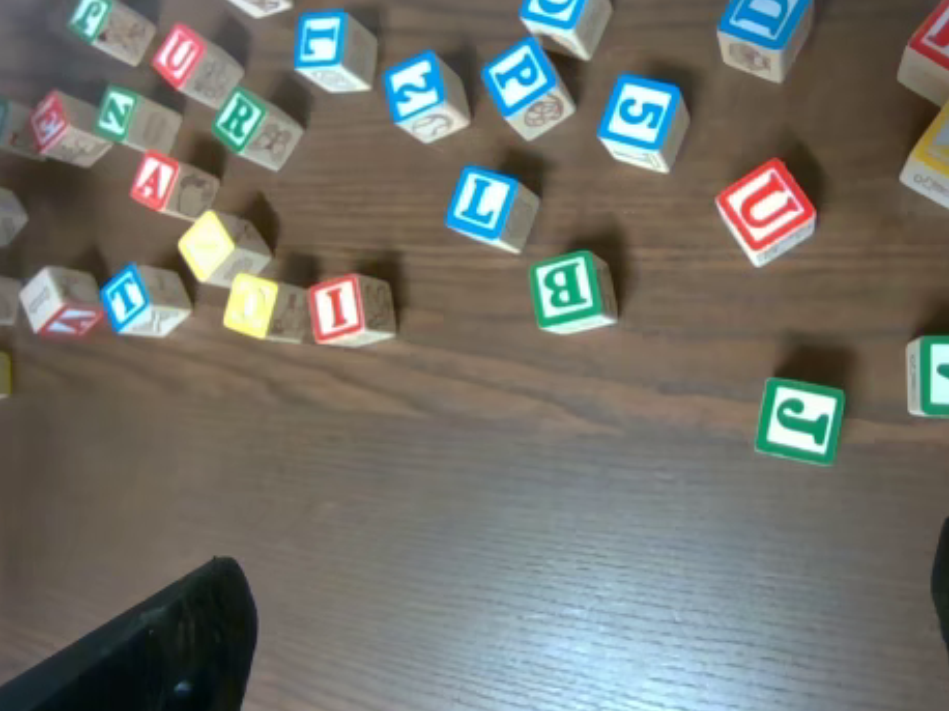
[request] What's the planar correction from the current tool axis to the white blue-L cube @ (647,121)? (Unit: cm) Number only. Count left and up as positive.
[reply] -3.2, 4.0
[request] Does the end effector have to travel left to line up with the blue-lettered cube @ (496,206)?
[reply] yes
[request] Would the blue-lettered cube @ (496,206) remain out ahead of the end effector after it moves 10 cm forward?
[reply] yes
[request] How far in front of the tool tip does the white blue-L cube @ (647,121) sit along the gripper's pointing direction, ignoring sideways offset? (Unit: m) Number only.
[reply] 0.236
